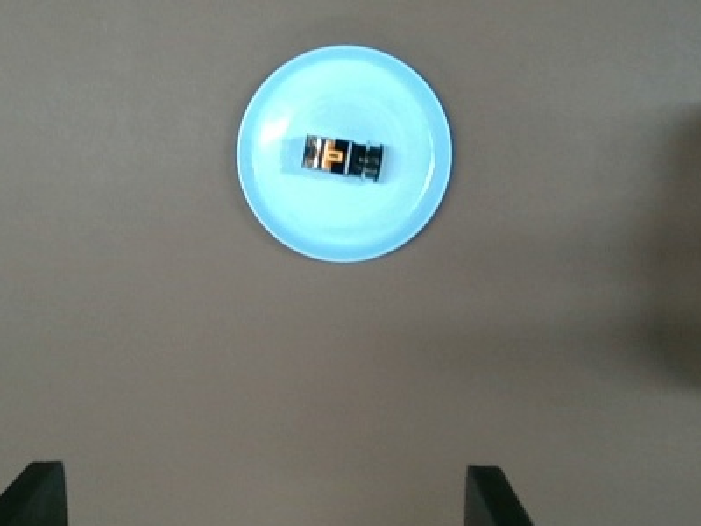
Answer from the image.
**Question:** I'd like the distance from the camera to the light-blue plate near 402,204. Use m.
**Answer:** It's about 0.598 metres away.

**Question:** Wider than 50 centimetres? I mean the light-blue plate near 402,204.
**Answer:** no

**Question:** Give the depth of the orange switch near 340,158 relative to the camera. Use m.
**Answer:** I'd say 0.572 metres.

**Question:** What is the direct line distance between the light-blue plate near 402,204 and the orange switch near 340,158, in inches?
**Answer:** The distance is about 2.8 inches.

